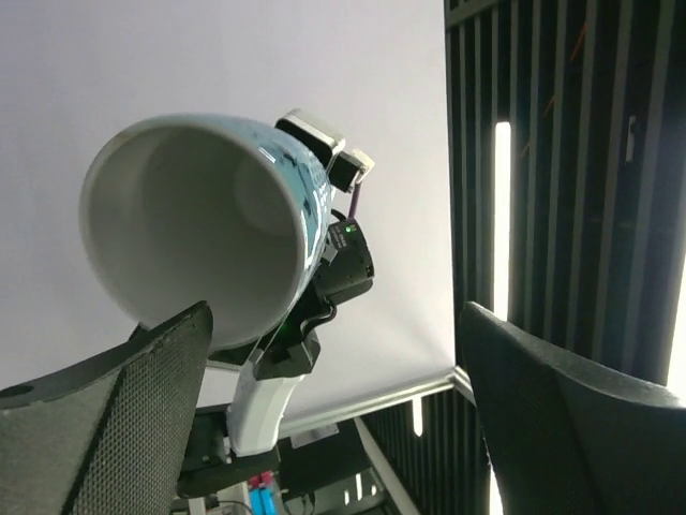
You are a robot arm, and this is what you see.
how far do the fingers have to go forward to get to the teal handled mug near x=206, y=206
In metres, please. 0.059 metres ahead.
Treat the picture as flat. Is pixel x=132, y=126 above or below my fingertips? In the picture, pixel x=132, y=126 is above the fingertips.
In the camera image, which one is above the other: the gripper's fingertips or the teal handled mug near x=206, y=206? The teal handled mug near x=206, y=206 appears above the gripper's fingertips in the camera image.
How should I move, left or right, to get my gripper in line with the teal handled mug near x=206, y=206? Pretty sure it's left.
